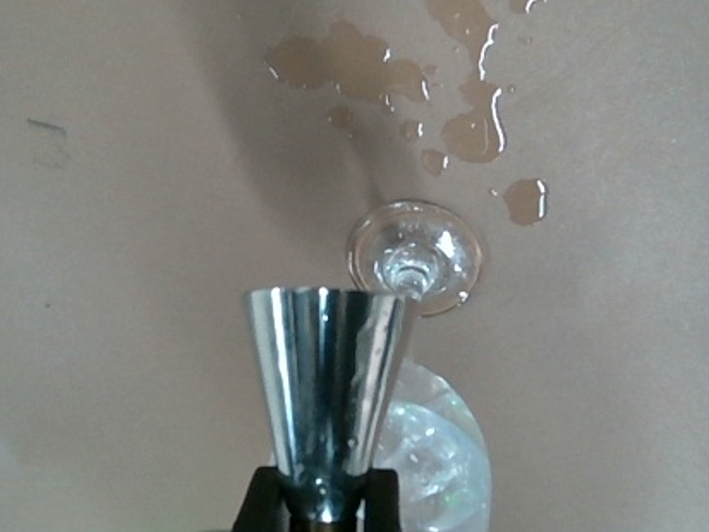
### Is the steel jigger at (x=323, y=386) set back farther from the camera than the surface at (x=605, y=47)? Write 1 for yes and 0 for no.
0

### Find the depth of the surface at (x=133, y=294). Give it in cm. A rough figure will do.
About 39 centimetres.

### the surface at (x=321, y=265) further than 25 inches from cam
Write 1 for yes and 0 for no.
0

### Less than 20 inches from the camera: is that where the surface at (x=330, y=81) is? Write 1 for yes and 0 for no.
1

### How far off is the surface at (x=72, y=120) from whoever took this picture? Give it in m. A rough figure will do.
About 0.33 metres.

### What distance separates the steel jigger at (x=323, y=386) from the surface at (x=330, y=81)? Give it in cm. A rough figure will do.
About 19 centimetres.

